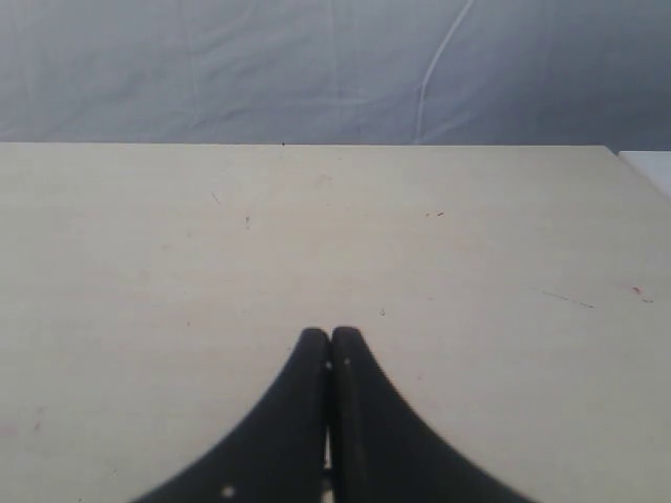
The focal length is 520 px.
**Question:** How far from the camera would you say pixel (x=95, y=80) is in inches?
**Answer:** around 30.9 inches

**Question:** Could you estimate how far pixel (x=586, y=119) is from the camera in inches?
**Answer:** around 33.0 inches

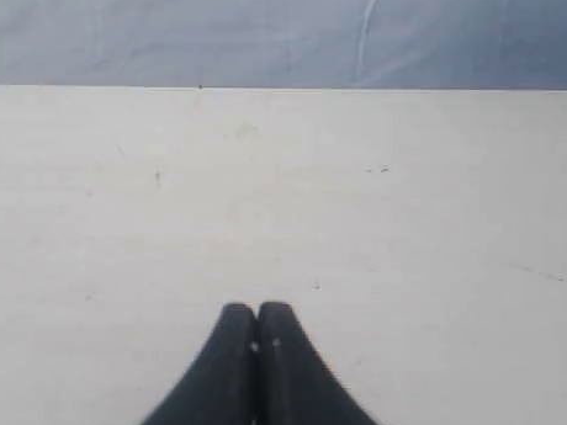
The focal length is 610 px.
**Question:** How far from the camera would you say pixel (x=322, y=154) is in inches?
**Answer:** around 22.2 inches

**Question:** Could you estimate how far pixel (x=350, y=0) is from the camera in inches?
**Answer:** around 30.8 inches

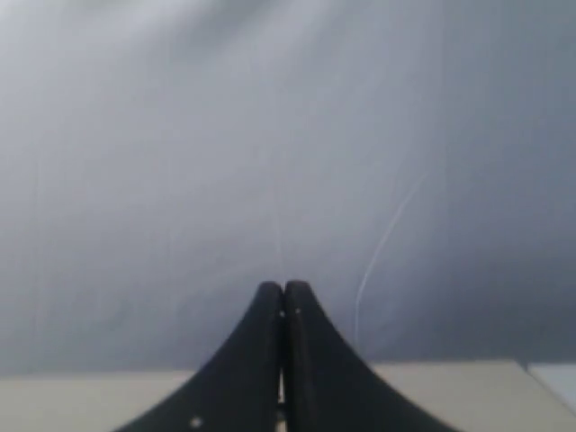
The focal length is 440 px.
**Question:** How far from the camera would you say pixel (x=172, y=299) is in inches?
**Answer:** around 33.3 inches

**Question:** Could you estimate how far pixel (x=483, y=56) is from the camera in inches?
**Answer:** around 33.1 inches

